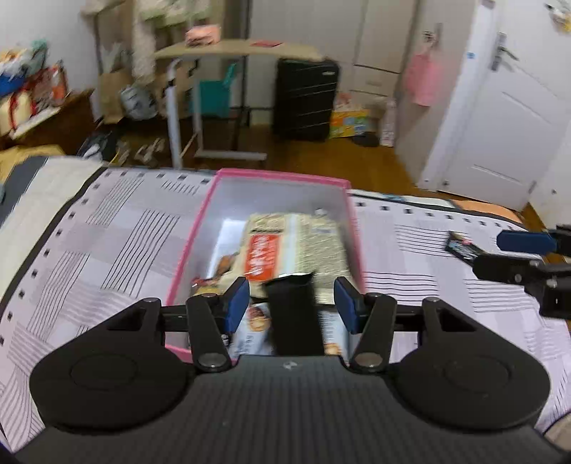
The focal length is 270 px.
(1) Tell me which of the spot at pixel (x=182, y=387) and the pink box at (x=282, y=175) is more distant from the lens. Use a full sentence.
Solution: Measured from the camera, the farther of the spot at pixel (x=182, y=387) and the pink box at (x=282, y=175) is the pink box at (x=282, y=175).
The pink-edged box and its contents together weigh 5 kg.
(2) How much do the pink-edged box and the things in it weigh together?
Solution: 5 kg
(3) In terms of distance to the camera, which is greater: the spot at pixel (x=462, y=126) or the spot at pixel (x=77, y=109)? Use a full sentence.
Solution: Of the spot at pixel (x=462, y=126) and the spot at pixel (x=77, y=109), the one farther from the camera is the spot at pixel (x=462, y=126).
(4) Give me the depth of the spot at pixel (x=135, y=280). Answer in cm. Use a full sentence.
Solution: Measured from the camera, the spot at pixel (x=135, y=280) is 34.3 centimetres away.
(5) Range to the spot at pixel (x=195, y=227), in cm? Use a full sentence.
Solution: The estimated depth of the spot at pixel (x=195, y=227) from the camera is 31.2 centimetres.
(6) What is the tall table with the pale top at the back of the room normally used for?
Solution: It is normally used as a surface to work at or put things on.
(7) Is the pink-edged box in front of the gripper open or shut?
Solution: The box is open at the top, so its contents can be seen.
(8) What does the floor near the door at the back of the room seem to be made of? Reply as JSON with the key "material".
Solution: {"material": "wood"}
